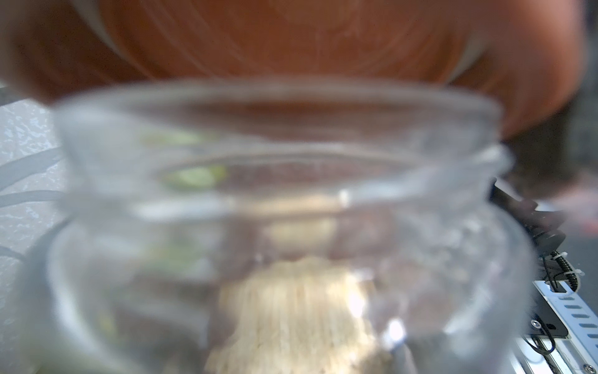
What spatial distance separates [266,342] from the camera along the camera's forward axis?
78 millimetres

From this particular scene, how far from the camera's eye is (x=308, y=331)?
71mm

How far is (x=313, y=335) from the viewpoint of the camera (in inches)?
2.72

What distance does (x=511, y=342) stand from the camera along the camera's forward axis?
269 mm

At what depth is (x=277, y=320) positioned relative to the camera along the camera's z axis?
0.086m

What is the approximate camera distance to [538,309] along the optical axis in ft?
0.940
